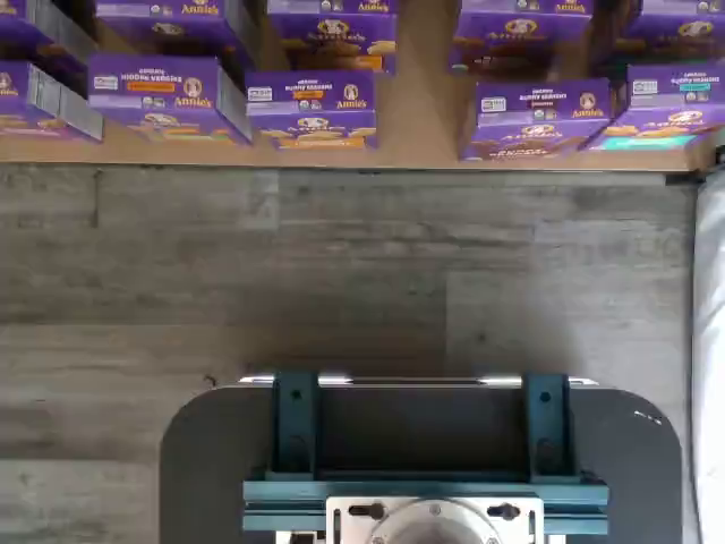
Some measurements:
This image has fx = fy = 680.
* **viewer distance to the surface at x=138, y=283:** 1.034 m.
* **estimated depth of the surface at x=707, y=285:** 0.961 m.
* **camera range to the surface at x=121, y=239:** 1.034 m.
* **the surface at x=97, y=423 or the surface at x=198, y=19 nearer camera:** The surface at x=198, y=19.
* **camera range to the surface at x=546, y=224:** 1.008 m.
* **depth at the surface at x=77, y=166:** 1.021 m.
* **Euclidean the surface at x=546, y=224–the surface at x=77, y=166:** 0.700 m.
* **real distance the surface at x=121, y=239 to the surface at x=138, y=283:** 0.071 m.
